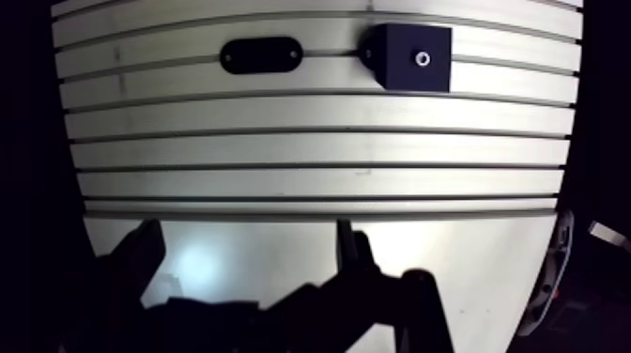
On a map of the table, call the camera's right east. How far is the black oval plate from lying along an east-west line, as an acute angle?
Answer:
1 degree
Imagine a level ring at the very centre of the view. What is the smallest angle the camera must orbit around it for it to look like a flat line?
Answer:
70 degrees
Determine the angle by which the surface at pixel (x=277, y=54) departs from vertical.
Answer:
76 degrees
